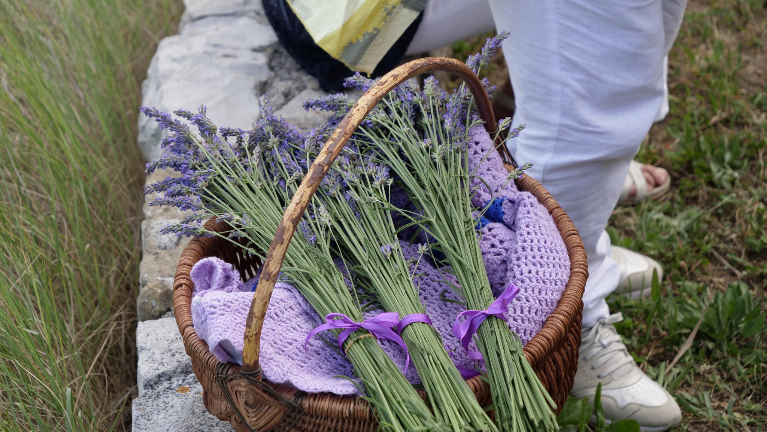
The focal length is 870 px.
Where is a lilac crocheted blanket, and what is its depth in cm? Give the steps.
Position in the image: (323, 363)
Edges: (209, 347), (559, 240)
Span in pixels = √((559 - 209)² + (347 - 240)²) = 366 px
Real span ≈ 36.0 cm
Depth = focal length · real span / span in pixels = 870 · 36.0 / 366 = 85.6 cm
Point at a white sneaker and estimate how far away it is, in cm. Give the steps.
Position in the image: (635, 272)
Edges: (618, 246), (649, 295)
Span in pixels = √((649 - 618)² + (295 - 246)²) = 58 px
Real span ≈ 8.8 cm
Depth = focal length · real span / span in pixels = 870 · 8.8 / 58 = 132.0 cm
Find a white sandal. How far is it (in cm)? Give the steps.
Position in the image: (640, 186)
Edges: (620, 189), (670, 182)
Span in pixels = √((670 - 620)² + (189 - 182)²) = 50 px
Real span ≈ 9.0 cm
Depth = focal length · real span / span in pixels = 870 · 9.0 / 50 = 156.6 cm
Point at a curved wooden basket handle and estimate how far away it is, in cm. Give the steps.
Position in the image: (323, 170)
Edges: (242, 367), (440, 57)
Span in pixels = √((440 - 242)² + (367 - 57)²) = 368 px
Real span ≈ 32.0 cm
Depth = focal length · real span / span in pixels = 870 · 32.0 / 368 = 75.7 cm
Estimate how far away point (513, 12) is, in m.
1.022
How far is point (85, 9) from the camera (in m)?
1.698
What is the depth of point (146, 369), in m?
1.032
